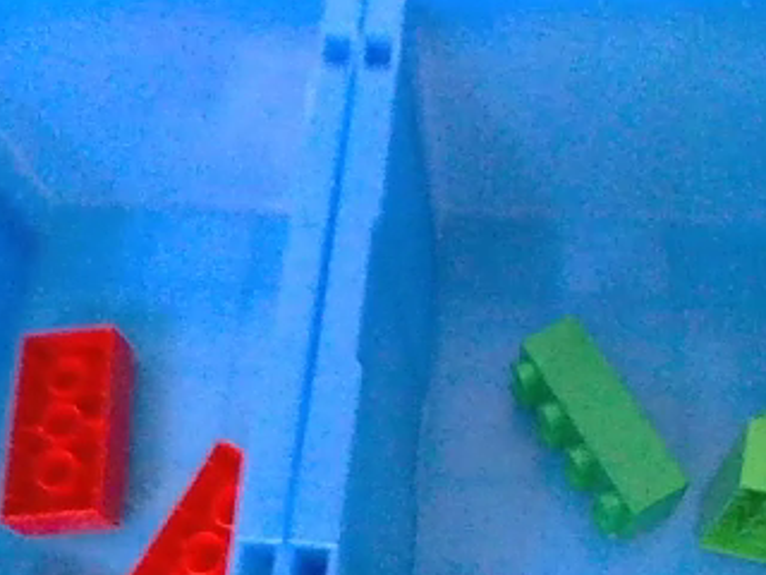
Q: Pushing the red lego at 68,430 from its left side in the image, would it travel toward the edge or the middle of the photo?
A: the middle
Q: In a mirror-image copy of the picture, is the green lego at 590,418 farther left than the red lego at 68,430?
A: yes
